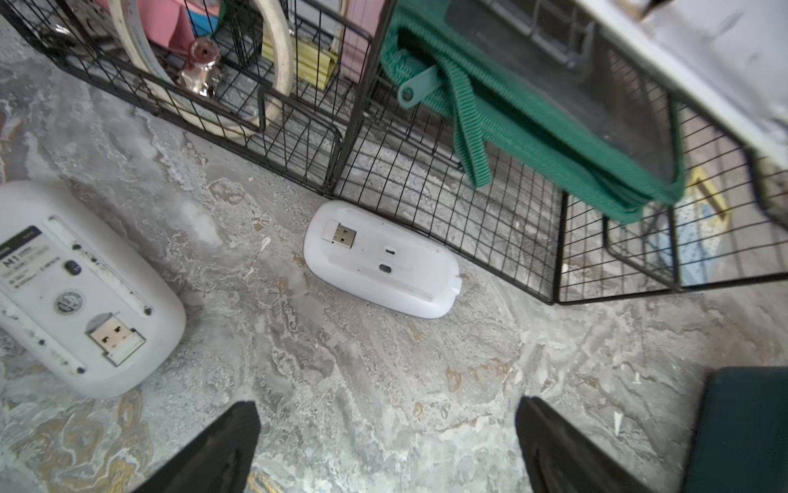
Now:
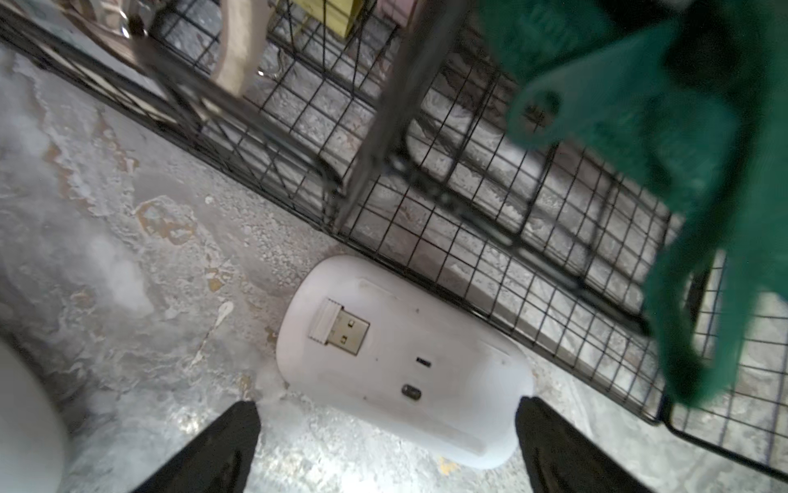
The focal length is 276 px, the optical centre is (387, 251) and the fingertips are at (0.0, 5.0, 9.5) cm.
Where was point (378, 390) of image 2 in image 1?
[365, 266]
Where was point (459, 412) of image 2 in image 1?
[414, 278]
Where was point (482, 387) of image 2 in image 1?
[426, 264]
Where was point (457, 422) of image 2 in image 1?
[414, 284]
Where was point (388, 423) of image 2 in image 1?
[373, 285]
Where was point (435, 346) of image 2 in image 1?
[395, 243]
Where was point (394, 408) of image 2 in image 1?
[376, 276]
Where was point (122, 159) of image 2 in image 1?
[198, 158]
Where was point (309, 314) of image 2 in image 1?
[320, 227]
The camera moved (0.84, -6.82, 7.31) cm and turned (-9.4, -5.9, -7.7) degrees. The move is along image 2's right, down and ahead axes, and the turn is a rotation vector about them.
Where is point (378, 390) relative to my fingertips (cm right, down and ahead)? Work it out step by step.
Match in image 1: (365, 266)
Lens distortion: small
Corrected for the turn = (365, 266) rotated by (9.4, 5.9, 7.7) degrees = (395, 220)
Disparity in y = 220 - 390 = -170 px
Pixels from centre = 220 - 251 = -31 px
Depth = (focal length * move down - pixels from centre * move ahead) / disparity = (276 * (-6.82) - (-31) * 7.31) / (-170) = (-1882.32 - (-226.61)) / (-170) = -1655.71 / (-170) = 9.7 cm
Right of the camera: about -0.3 cm
Down from the camera: about 4.6 cm
Offset = (right, down, depth) - fingertips = (-0.3, 4.6, 9.7) - (0.0, 5.0, 9.5) = (-0.3, -0.4, 0.2) cm
Between the fingers? yes
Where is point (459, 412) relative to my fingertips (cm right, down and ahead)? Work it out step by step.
Match in image 1: (414, 278)
Lens distortion: small
Corrected for the turn = (414, 278) rotated by (9.4, 5.9, 7.7) degrees = (442, 238)
Disparity in y = 238 - 412 = -174 px
Pixels from centre = 238 - 251 = -13 px
Depth = (focal length * move down - pixels from centre * move ahead) / disparity = (276 * (-6.82) - (-13) * 7.31) / (-174) = (-1882.32 - (-95.03)) / (-174) = -1787.29 / (-174) = 10.3 cm
Right of the camera: about 2.6 cm
Down from the camera: about 5.7 cm
Offset = (right, down, depth) - fingertips = (2.6, 5.7, 10.3) - (0.0, 5.0, 9.5) = (2.6, 0.7, 0.8) cm
Between the fingers? maybe
